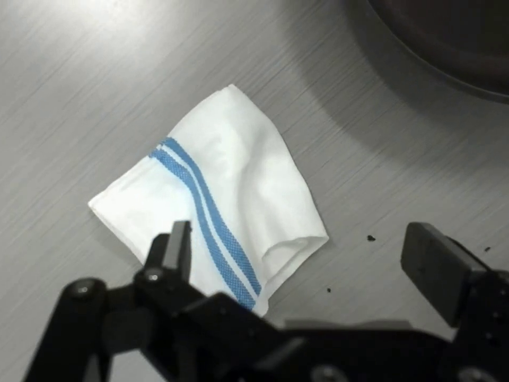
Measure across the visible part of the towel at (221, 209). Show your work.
Actual size: about 16.0 cm
Edges: (161, 142), (284, 280)
Apparent size = sqrt((284 - 161)^2 + (280 - 142)^2) = 185 px
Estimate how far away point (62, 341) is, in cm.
8.6
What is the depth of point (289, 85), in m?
0.315
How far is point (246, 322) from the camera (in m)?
0.088
